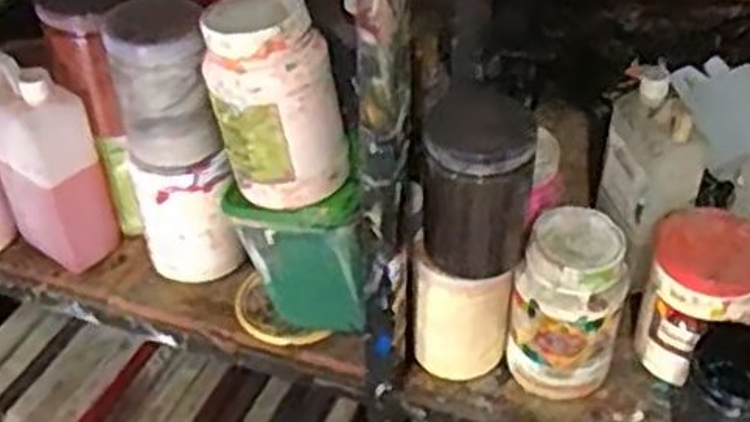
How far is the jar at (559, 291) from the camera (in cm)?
87.9
